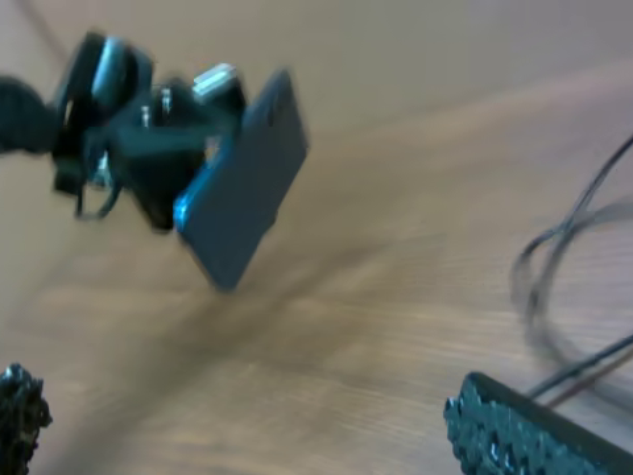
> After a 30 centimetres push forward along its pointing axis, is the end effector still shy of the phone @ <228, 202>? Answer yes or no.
No.
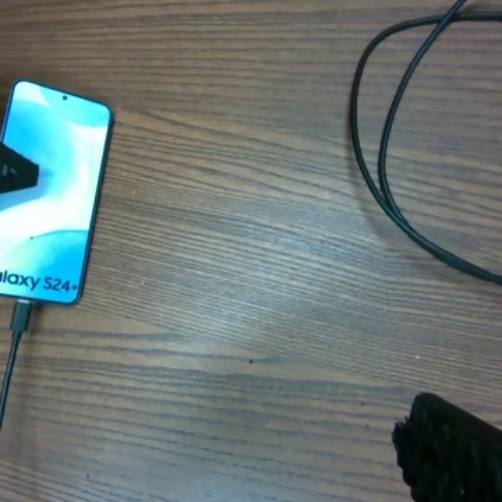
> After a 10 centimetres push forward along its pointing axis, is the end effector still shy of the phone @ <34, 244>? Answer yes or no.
Yes.
